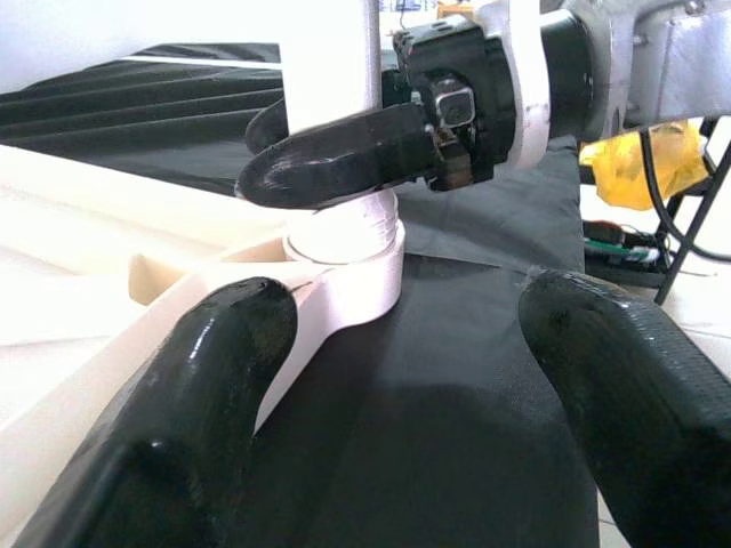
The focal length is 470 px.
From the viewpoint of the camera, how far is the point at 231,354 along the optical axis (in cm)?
7.0

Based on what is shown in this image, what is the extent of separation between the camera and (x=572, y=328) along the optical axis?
0.08 metres

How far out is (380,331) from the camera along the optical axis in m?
0.23

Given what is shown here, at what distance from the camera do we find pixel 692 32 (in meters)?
0.14

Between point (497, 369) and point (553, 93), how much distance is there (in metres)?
0.11

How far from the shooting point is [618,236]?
3.123 feet

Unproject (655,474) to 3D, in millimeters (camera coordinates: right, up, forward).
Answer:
(37, -27, 61)

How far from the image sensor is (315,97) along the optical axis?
0.518 feet

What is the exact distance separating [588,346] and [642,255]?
3.312 feet

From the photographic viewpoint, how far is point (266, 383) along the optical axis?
0.09m

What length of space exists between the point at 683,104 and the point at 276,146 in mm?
132

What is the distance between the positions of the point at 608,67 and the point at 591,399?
0.12 metres

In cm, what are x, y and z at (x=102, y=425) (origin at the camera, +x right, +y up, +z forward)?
(-3.5, -2.0, 6.0)

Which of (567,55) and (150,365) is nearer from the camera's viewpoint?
(150,365)

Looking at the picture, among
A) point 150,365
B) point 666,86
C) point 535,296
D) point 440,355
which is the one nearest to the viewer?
point 150,365

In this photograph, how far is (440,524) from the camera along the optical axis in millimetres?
143

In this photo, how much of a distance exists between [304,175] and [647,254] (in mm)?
978

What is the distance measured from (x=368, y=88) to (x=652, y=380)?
126 mm

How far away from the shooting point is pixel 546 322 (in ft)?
0.29

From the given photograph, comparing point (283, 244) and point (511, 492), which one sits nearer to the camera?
point (511, 492)

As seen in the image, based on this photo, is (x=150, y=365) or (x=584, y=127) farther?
(x=584, y=127)

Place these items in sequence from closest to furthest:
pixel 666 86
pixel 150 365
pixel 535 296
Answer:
pixel 150 365, pixel 535 296, pixel 666 86

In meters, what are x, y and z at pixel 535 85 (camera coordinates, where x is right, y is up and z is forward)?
(0.053, 0.061, 0.153)
